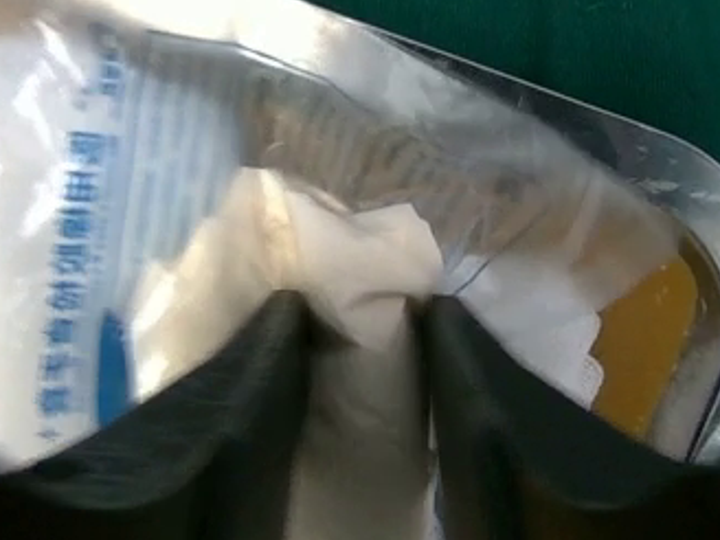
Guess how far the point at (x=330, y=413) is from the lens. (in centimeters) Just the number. 14.2
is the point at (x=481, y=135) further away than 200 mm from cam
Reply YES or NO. NO.
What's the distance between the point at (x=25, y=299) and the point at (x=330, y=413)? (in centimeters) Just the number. 5.3
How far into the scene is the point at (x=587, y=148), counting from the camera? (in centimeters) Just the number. 14.1
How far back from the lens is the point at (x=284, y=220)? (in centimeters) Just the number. 13.9
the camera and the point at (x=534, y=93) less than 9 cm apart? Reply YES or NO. NO.
